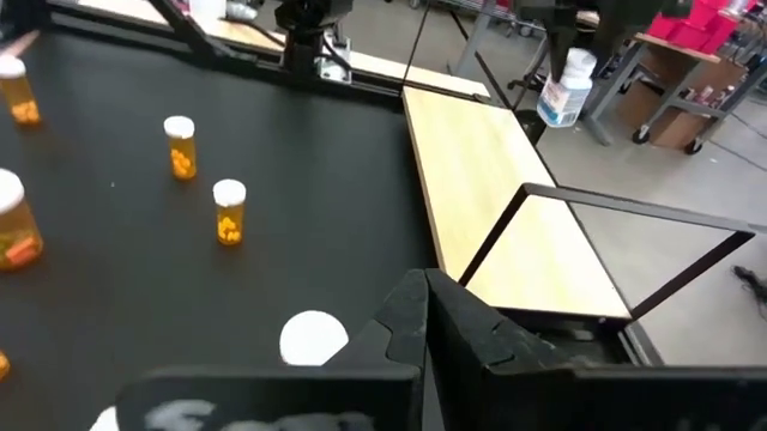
To grab the white ribbed cap at (12, 187), should the gripper head left or right in the camera's view?
[A] left
[B] right
=> [A] left
If this photo were rotated a quarter turn clockwise, which part would the small orange bottle at (19, 234) end up in, bottom or top?
[A] top
[B] bottom
=> [A] top
Going from the top of the image toward the bottom, which do you get to later: the white ribbed cap at (12, 187) or the white bottle at (563, 97)?
[A] the white bottle
[B] the white ribbed cap
=> [B] the white ribbed cap
If a scanner read the photo column by column starting from the right, which would it reach first: the white bottle at (563, 97) or the small orange bottle at (19, 234)?
[A] the white bottle
[B] the small orange bottle
=> [A] the white bottle
Suppose a fan blew on the white ribbed cap at (12, 187) from the side that faces the centre of the picture. Which way would it get pushed, right or left?
[A] right
[B] left
=> [B] left
Would the white ribbed cap at (12, 187) need a longer hook than the white bottle at (563, 97) to pull it in to the camera?
[A] yes
[B] no
=> [B] no
